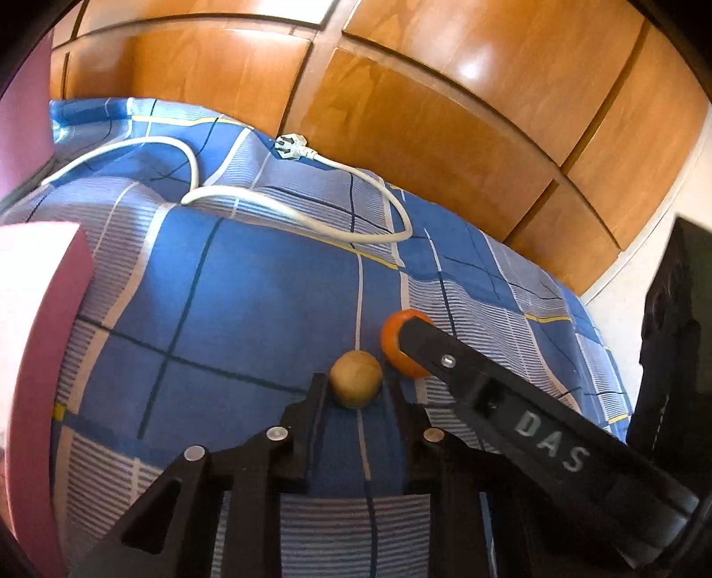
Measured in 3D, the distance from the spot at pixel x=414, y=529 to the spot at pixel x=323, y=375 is 8.8 centimeters.
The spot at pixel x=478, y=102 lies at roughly 23.6 centimeters from the camera.
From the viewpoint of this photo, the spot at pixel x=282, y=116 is 24.9 centimeters away.
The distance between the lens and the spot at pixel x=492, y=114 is 24.6 centimeters.
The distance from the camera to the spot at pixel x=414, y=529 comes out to 9.5 centimeters.
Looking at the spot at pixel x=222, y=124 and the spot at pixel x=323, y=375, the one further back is the spot at pixel x=222, y=124.
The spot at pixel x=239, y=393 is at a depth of 10.8 centimeters.
